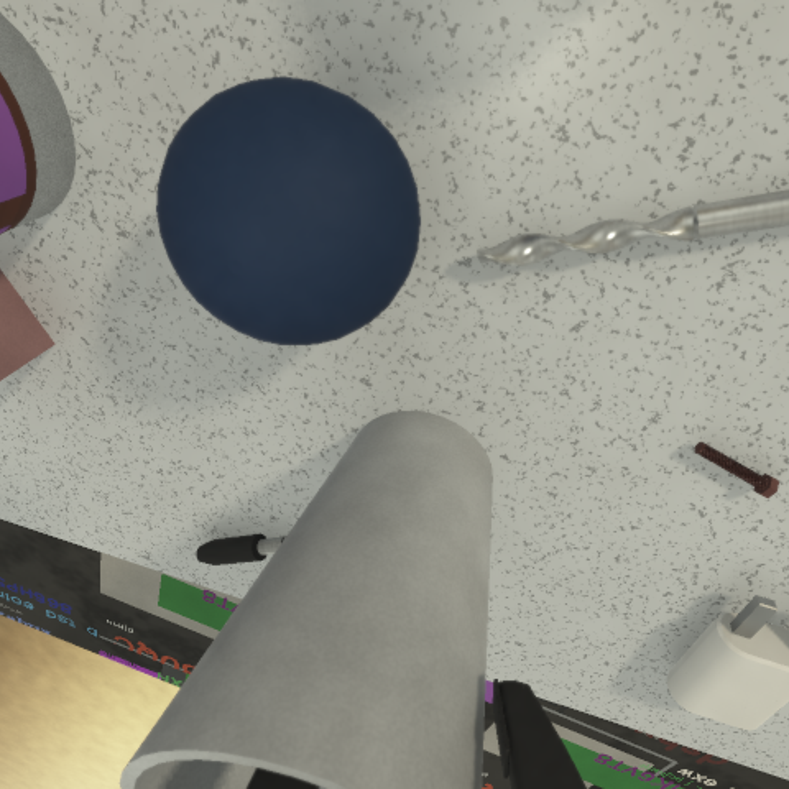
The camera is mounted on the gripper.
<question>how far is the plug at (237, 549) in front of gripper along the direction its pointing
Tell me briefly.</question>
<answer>Approx. 4.2 inches.</answer>
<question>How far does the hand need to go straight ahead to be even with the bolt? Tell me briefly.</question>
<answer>Roughly 2.1 inches.</answer>
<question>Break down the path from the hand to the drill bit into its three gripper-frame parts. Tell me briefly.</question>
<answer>2.8 inches to the right, 3.8 inches up and 1.6 inches forward from the fingertips.</answer>
